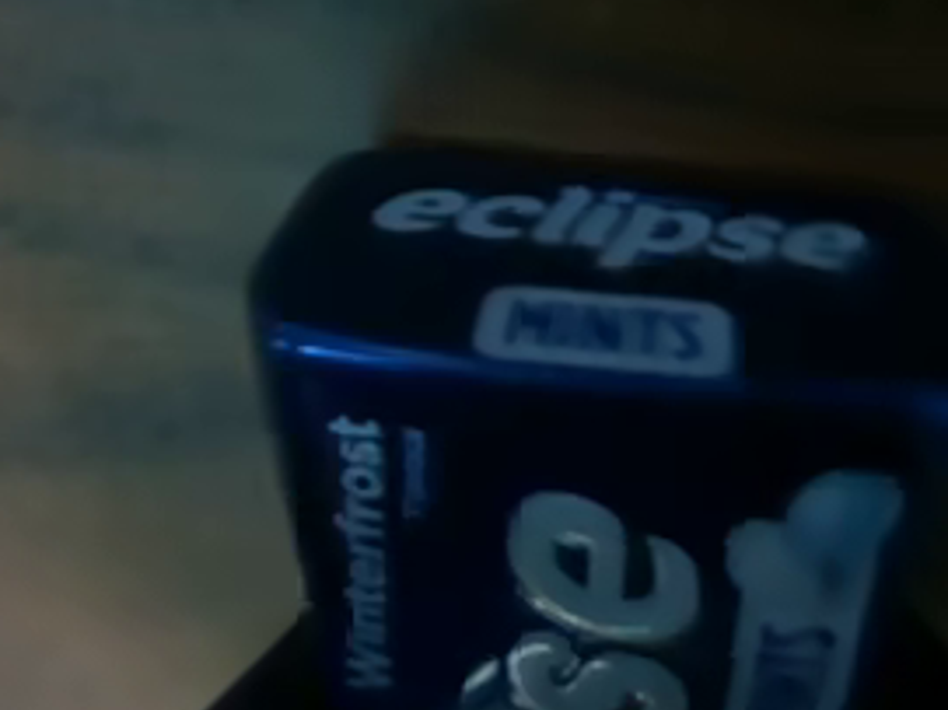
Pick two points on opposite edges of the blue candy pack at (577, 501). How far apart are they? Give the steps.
Real size ≈ 3.6 cm
Endpoints: (292, 501), (932, 501)
Apparent size = 932 - 292 = 640 px
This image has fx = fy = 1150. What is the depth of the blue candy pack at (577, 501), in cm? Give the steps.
Depth = focal length * real size / apparent size = 1150 * 3.6 / 640 = 6.5 cm
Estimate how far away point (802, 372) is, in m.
0.061
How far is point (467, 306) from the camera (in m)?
0.064
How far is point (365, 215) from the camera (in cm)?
7.0
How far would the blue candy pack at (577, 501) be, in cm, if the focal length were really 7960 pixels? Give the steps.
Depth = focal length * real size / apparent size = 7960 * 3.6 / 640 = 44.8 cm
